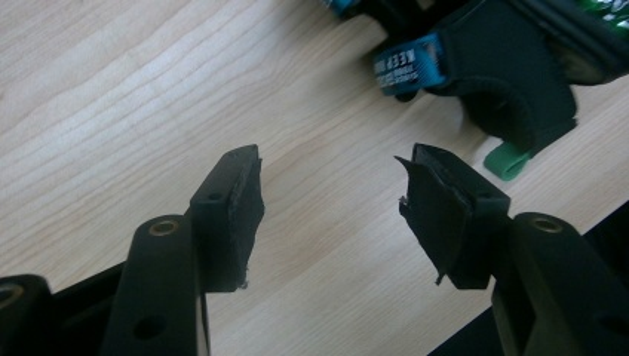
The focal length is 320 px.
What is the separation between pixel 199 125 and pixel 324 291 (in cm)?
11.8

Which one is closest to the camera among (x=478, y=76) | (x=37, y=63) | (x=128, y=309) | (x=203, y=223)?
(x=128, y=309)

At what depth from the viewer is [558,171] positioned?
19.4 centimetres

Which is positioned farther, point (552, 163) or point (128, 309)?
point (552, 163)

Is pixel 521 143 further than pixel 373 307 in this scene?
No

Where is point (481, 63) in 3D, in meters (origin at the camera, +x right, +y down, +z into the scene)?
(0.069, -0.048, 0.132)

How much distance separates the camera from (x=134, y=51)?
0.586ft

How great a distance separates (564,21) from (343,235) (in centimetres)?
14.2

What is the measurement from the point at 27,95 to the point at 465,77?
0.732ft

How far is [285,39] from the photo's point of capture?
0.184m

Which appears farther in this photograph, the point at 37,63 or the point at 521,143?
the point at 37,63

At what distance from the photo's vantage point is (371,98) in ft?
0.615

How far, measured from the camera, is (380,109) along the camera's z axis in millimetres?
188

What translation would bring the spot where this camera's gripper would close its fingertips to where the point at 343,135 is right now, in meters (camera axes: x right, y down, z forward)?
(0.012, -0.020, 0.079)

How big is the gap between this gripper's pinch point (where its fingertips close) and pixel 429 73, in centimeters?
5.9

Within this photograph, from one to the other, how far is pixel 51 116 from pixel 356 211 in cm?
17.8

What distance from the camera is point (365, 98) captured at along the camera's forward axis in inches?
7.37

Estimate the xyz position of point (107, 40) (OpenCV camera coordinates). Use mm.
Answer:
(-115, -77, 178)

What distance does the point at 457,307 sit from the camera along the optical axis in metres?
0.190

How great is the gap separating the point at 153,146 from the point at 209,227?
4.90 inches

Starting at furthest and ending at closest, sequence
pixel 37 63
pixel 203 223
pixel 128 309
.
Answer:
pixel 37 63, pixel 203 223, pixel 128 309

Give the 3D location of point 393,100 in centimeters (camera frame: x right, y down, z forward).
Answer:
(4.6, -4.6, 18.8)

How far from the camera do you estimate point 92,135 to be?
0.177 m

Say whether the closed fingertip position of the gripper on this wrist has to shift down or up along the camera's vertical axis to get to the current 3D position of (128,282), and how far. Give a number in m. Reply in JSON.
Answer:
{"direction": "down", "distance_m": 0.024}

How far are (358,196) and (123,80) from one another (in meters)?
0.147

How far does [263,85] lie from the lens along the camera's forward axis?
18.3 cm

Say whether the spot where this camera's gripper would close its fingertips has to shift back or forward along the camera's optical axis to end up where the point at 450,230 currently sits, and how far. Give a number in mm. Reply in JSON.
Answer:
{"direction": "back", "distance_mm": 23}
